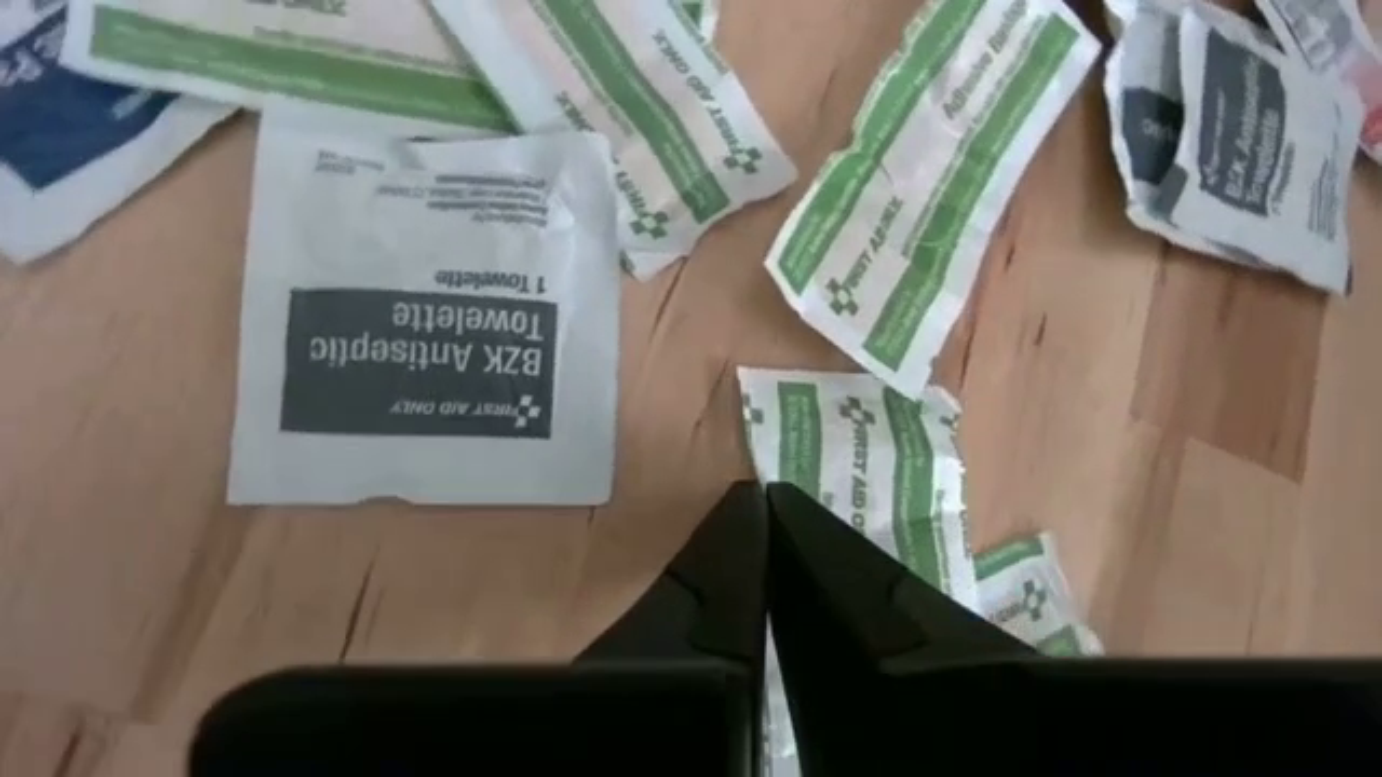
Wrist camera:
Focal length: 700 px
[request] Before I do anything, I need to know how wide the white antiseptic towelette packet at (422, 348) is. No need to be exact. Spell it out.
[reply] five centimetres
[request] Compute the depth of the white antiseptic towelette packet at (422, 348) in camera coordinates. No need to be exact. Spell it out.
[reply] ten centimetres
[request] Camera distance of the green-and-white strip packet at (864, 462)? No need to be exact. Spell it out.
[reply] twelve centimetres
